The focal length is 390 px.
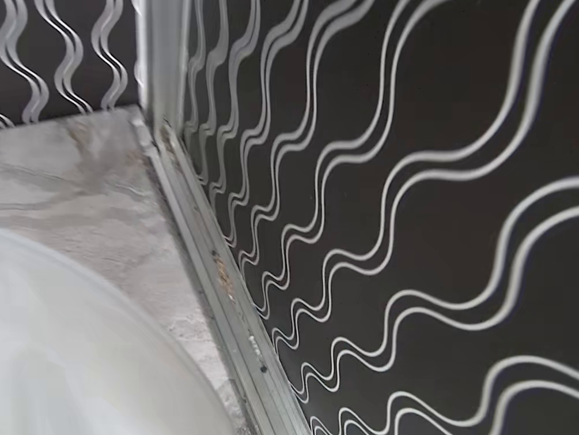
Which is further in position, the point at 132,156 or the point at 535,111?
the point at 132,156

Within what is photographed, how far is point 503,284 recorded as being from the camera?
0.507ft

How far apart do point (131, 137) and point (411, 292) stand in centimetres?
33.4

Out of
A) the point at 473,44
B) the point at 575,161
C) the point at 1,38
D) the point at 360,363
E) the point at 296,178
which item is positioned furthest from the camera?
the point at 1,38

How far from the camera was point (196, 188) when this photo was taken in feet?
1.391

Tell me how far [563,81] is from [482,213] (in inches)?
1.88

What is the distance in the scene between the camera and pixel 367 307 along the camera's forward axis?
224mm

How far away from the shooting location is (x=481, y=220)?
15.9 cm

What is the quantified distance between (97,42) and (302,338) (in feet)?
1.066

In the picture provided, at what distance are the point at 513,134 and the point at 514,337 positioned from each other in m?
0.070

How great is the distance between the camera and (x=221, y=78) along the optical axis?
34.3 centimetres

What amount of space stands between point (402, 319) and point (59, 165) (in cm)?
34.3

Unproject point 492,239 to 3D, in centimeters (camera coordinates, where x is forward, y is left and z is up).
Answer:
(15.7, -7.6, -0.9)

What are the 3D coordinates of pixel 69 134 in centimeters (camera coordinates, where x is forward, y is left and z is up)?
(38.6, 22.8, 7.9)

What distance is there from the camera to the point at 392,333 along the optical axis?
0.684 ft

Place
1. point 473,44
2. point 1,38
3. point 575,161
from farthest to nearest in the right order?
1. point 1,38
2. point 473,44
3. point 575,161

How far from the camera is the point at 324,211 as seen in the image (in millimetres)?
242

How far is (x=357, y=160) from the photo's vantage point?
0.687 feet

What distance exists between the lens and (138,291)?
0.328 m

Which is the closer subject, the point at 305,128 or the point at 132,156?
the point at 305,128

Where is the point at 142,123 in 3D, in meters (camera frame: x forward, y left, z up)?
(0.421, 0.164, 0.095)

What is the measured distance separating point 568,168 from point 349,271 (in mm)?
122

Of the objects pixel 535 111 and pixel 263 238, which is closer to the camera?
pixel 535 111
